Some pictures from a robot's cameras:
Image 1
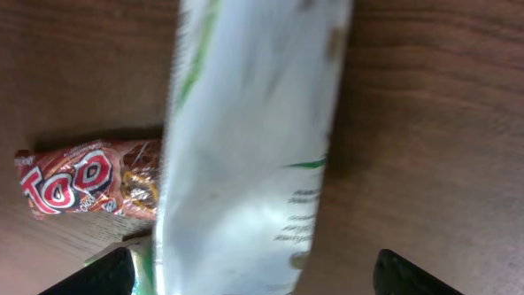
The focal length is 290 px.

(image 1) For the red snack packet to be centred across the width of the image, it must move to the right.
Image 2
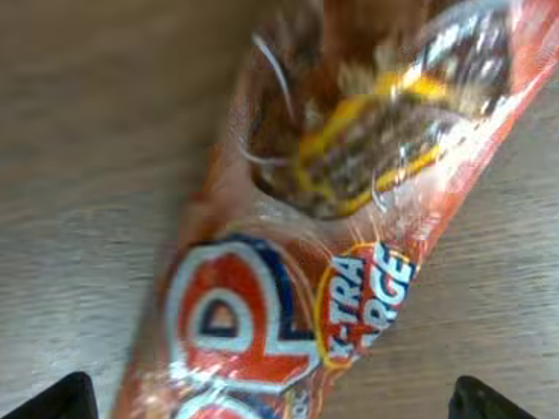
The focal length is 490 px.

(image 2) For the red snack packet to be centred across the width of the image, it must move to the left.
